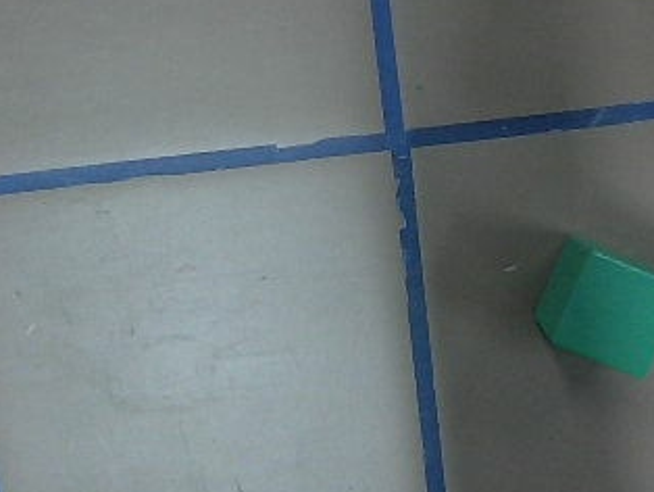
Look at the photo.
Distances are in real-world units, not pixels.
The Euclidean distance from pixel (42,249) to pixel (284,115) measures 6 in.
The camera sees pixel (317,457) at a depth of 21 in.
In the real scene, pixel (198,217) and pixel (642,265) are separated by 9 in, point to point.
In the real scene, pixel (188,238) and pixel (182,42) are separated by 4 in, point to point.
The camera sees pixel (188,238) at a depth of 20 in.
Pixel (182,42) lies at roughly 19 in from the camera.
